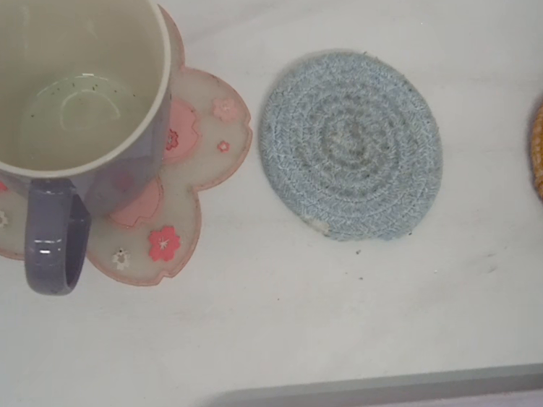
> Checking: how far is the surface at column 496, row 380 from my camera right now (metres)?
0.274
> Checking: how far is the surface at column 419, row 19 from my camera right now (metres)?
0.322
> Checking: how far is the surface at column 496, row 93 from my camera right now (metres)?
0.320
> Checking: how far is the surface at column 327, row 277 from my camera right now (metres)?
0.268
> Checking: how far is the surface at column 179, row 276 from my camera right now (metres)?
0.252
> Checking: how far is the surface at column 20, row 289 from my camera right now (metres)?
0.233
